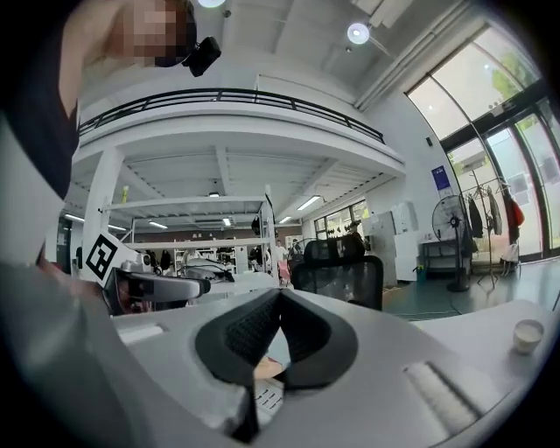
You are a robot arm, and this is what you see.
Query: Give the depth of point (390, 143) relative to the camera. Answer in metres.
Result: ~2.31 metres
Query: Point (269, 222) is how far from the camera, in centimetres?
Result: ~118 centimetres
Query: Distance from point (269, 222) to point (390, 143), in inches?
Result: ~138 inches
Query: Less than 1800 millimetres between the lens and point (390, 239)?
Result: nope
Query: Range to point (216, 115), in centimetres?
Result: ~124 centimetres
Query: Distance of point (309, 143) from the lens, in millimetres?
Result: ~1538 millimetres
